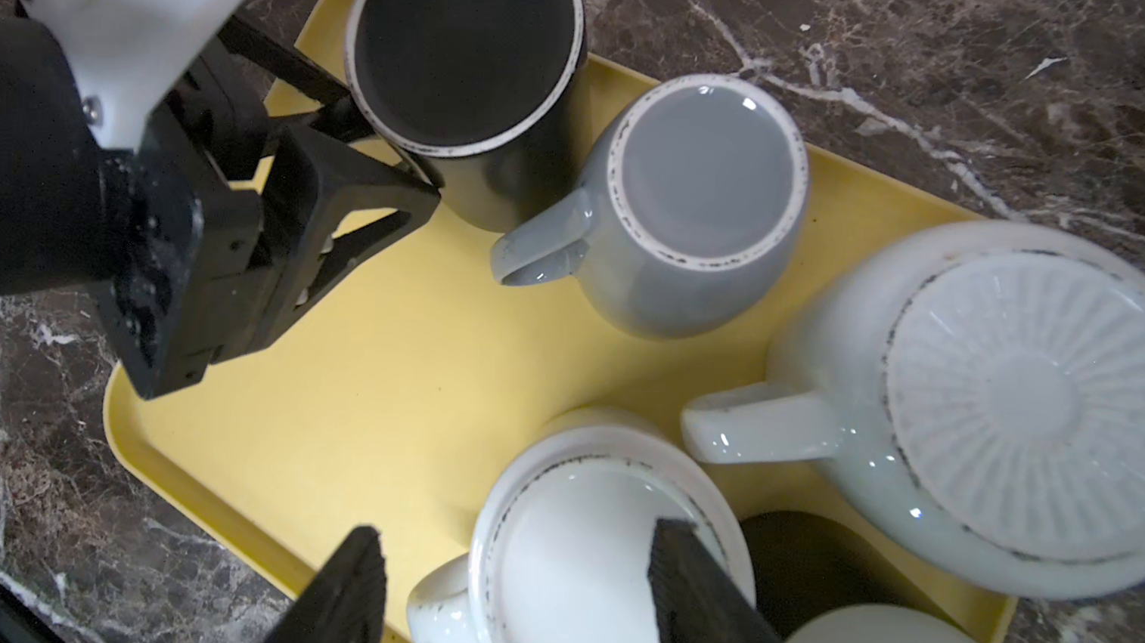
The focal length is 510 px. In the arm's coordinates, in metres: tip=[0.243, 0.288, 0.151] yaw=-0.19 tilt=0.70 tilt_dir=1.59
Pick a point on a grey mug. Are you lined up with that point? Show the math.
Grey mug: pixel (707, 187)
Spot straight below the gripper: (547, 487)
Gap right in the picture ≈ 0.047 m
Gap up in the picture ≈ 0.076 m
Picture right, in the arm's axes = (cos(yaw), sin(yaw)) = (cos(-0.19), sin(-0.19)) = (0.982, -0.189)
Picture up, in the arm's axes = (-sin(yaw), cos(yaw)) = (0.189, 0.982)
Move = gap right × picture right + gap up × picture up = 0.047 × (0.982, -0.189) + 0.076 × (0.189, 0.982) = (0.061, 0.066) m
New position = tip + move = (0.243, 0.288) + (0.061, 0.066) = (0.304, 0.354) m
Distance to move = √(0.061² + 0.066²) = 0.090 m
Lined up (within 0.02 m)? 0.090 ≥ 0.02, so no
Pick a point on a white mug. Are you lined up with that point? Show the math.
White mug: pixel (578, 595)
Spot straight below the gripper: (547, 487)
Gap right in the picture ≈ 0.008 m
Gap up in the picture ≈ -0.028 m
Picture right, in the arm's axes = (cos(yaw), sin(yaw)) = (cos(-0.19), sin(-0.19)) = (0.982, -0.189)
Picture up, in the arm's axes = (-sin(yaw), cos(yaw)) = (0.189, 0.982)
Move = gap right × picture right + gap up × picture up = 0.008 × (0.982, -0.189) + (-0.028) × (0.189, 0.982) = (0.003, -0.029) m
New position = tip + move = (0.243, 0.288) + (0.003, -0.029) = (0.246, 0.259) m
Distance to move = √(0.003² + (-0.029)²) = 0.029 m
Lined up (within 0.02 m)? 0.029 ≥ 0.02, so no
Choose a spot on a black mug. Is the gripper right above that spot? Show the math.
Black mug: pixel (461, 40)
Spot straight below the gripper: (547, 487)
Gap right in the picture ≈ -0.024 m
Gap up in the picture ≈ 0.128 m
Picture right, in the arm's axes = (cos(yaw), sin(yaw)) = (cos(-0.19), sin(-0.19)) = (0.982, -0.189)
Picture up, in the arm's axes = (-sin(yaw), cos(yaw)) = (0.189, 0.982)
Move = gap right × picture right + gap up × picture up = -0.024 × (0.982, -0.189) + 0.128 × (0.189, 0.982) = (0.001, 0.130) m
New position = tip + move = (0.243, 0.288) + (0.001, 0.130) = (0.244, 0.418) m
Distance to move = √(0.001² + 0.130²) = 0.130 m
Lined up (within 0.02 m)? 0.130 ≥ 0.02, so no
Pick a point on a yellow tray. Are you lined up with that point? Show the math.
Yellow tray: pixel (408, 376)
Spot straight below the gripper: (547, 487)
Gap right in the picture ≈ -0.074 m
Gap up in the picture ≈ 0.030 m
Picture right, in the arm's axes = (cos(yaw), sin(yaw)) = (cos(-0.19), sin(-0.19)) = (0.982, -0.189)
Picture up, in the arm's axes = (-sin(yaw), cos(yaw)) = (0.189, 0.982)
Move = gap right × picture right + gap up × picture up = -0.074 × (0.982, -0.189) + 0.030 × (0.189, 0.982) = (-0.067, 0.043) m
New position = tip + move = (0.243, 0.288) + (-0.067, 0.043) = (0.176, 0.331) m
Distance to move = √((-0.067)² + 0.043²) = 0.080 m
Lined up (within 0.02 m)? 0.080 ≥ 0.02, so no
